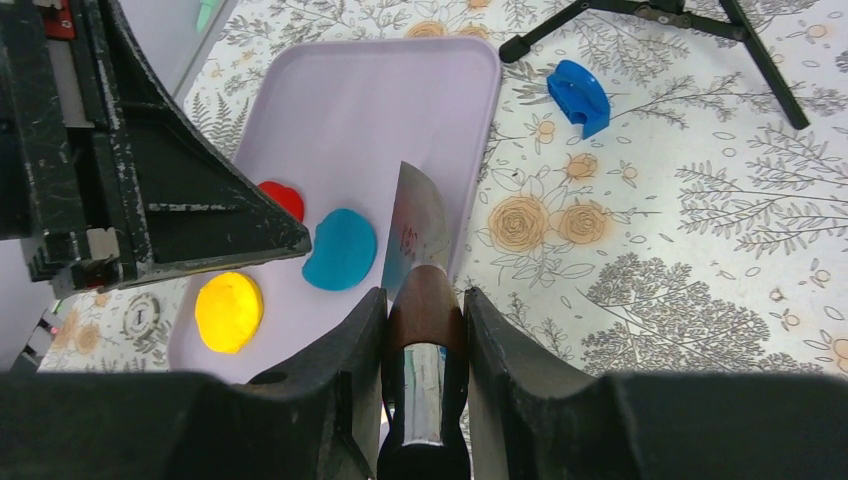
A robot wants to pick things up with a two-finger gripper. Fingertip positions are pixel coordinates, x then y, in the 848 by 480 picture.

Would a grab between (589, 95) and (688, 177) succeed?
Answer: No

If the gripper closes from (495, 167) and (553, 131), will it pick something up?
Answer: No

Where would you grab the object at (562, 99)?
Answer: [[543, 126], [614, 80]]

